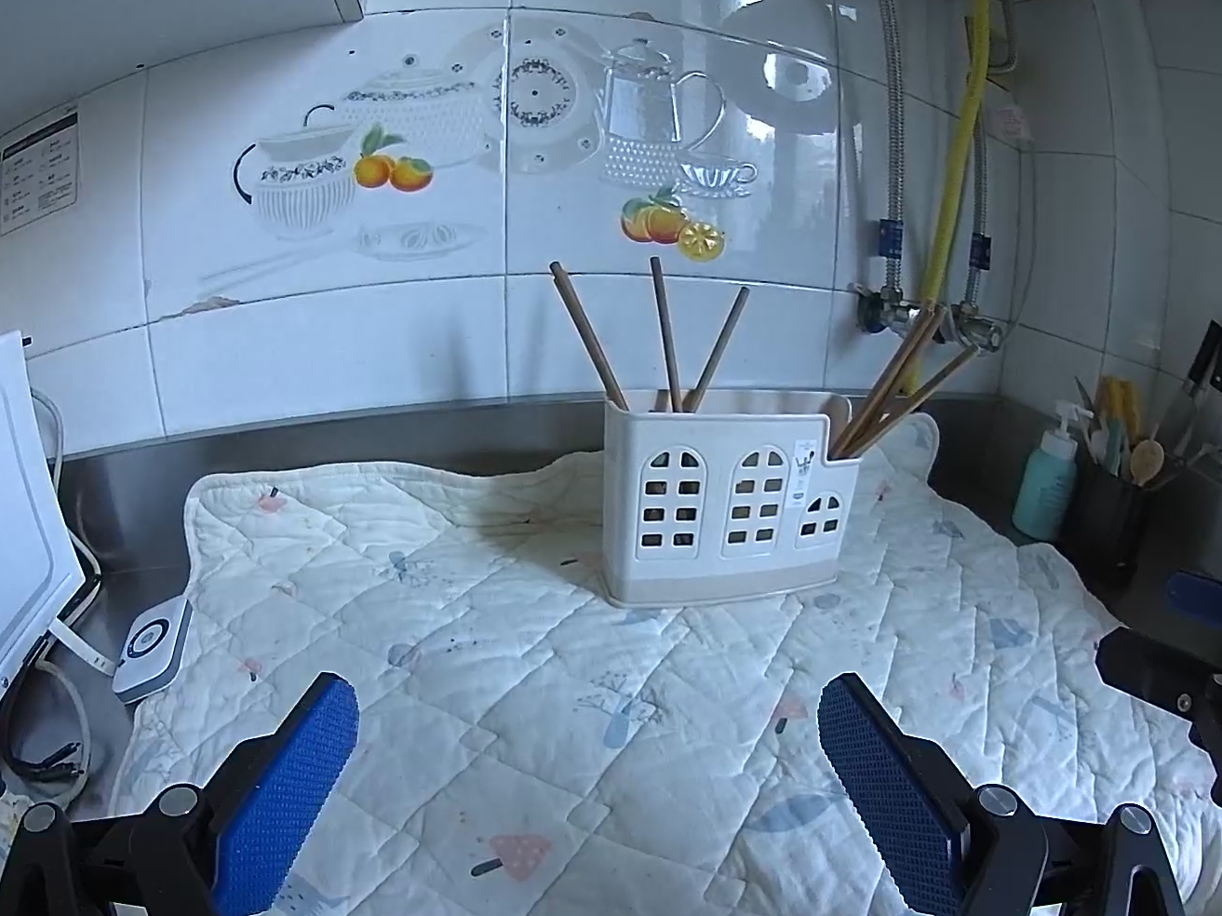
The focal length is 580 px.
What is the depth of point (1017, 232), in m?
0.534
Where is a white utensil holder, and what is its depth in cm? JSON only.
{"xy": [730, 500], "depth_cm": 37.8}
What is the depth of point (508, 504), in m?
0.480
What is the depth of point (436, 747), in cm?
28.1
